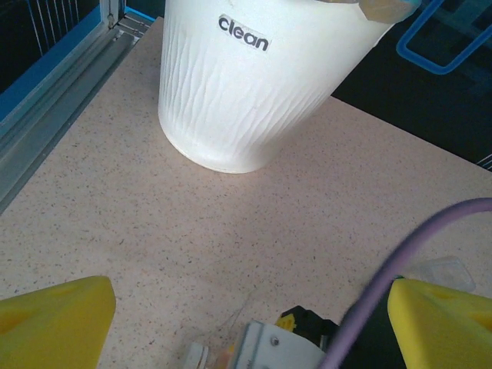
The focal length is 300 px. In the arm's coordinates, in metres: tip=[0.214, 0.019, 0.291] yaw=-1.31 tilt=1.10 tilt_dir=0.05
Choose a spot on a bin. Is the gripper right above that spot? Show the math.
Bin: pixel (246, 85)
Where the gripper would land: (151, 354)
Offset right in the image ≈ 0.035 m
Offset up in the image ≈ 0.234 m
Image right, in the arm's axes = (cos(yaw), sin(yaw)) = (cos(-1.31), sin(-1.31)) = (0.258, -0.966)
Image up, in the arm's axes = (-sin(yaw), cos(yaw)) = (0.966, 0.258)
Move = offset right × image right + offset up × image up = 0.035 × (0.258, -0.966) + 0.234 × (0.966, 0.258) = (0.235, 0.027) m
Target = tip + move = (0.214, 0.019) + (0.235, 0.027) = (0.449, 0.046) m
Distance to move = √(0.235² + 0.027²) = 0.237 m
Lined up (within 0.02 m)? 0.237 ≥ 0.02, so no
